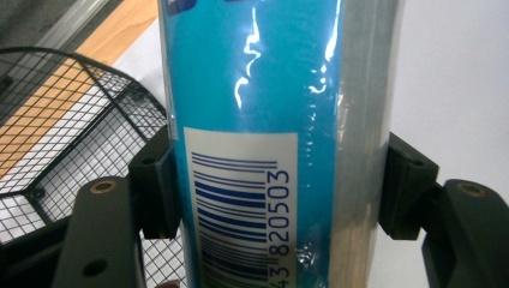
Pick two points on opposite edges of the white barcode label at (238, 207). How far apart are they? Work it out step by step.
True span ~ 3.0 cm
Endpoints: (192, 207), (297, 207)
Apparent span = 297 - 192 = 105 px
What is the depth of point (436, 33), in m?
0.271
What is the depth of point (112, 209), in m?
0.064
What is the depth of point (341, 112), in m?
0.062
